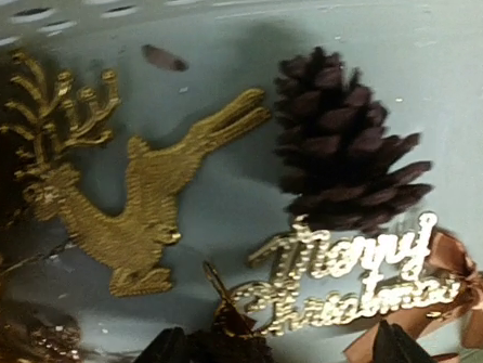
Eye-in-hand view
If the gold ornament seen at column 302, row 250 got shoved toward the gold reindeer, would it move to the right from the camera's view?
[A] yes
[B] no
[B]
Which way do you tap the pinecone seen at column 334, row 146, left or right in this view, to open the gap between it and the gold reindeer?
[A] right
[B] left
[A]
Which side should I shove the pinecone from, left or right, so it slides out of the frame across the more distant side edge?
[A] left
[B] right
[B]
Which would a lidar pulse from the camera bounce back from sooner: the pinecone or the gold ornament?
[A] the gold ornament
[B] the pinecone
[B]
